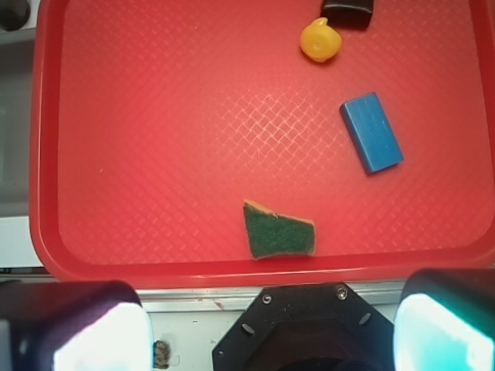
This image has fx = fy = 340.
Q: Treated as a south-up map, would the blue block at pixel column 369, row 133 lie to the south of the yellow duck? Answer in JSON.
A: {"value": "no"}
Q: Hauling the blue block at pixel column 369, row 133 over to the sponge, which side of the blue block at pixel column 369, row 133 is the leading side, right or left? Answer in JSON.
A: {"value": "left"}
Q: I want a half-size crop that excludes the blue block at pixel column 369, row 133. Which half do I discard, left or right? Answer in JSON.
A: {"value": "right"}
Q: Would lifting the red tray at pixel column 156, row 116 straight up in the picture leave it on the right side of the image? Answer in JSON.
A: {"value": "no"}
